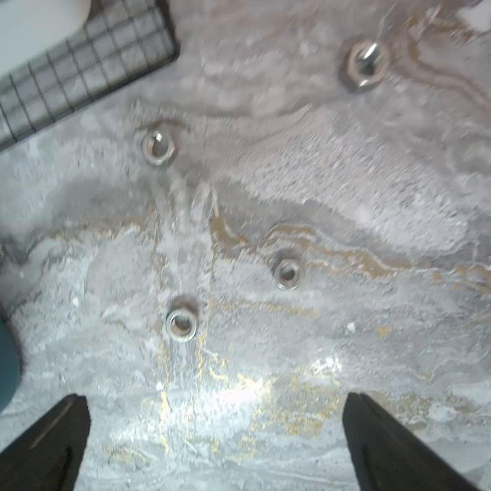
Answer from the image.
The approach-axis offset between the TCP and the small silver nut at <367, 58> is 15 cm.
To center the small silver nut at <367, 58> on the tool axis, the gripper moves 9 cm right and 11 cm up.
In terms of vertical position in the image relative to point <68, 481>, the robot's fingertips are further up.
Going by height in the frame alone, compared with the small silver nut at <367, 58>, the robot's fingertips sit lower.
